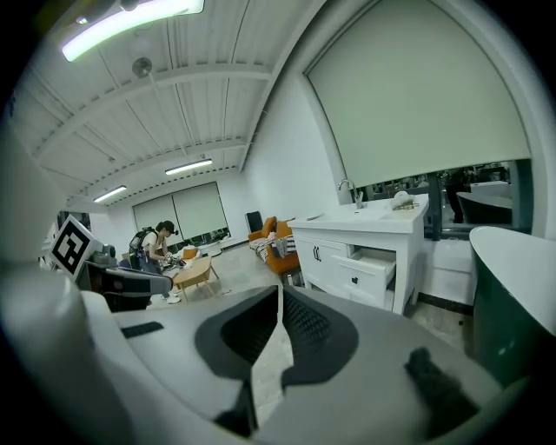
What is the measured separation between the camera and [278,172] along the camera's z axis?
227.1 centimetres

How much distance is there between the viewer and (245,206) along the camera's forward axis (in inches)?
188.69

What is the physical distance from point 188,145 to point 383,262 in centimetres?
386.5

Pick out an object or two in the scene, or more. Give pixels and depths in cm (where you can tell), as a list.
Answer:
- open drawer [369, 268]: 47.0 cm
- person [157, 246]

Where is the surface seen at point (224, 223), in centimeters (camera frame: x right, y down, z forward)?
(-210.0, 3.8, 469.5)

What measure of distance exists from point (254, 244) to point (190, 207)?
11.123ft

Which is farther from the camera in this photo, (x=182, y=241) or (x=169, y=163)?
(x=182, y=241)

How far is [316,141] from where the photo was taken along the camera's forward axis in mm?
1265

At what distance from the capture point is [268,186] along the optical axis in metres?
2.850

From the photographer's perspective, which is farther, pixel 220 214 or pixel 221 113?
pixel 220 214

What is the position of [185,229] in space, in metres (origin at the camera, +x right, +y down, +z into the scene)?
(-3.524, 0.263, 4.244)

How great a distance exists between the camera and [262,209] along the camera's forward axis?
377.2 centimetres

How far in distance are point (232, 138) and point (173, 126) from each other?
1.450 metres

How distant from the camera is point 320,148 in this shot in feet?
4.128

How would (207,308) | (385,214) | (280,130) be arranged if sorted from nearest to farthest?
(207,308)
(385,214)
(280,130)

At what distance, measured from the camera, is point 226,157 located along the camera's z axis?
376.8cm

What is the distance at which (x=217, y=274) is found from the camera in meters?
2.527

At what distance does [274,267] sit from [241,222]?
137.05 inches
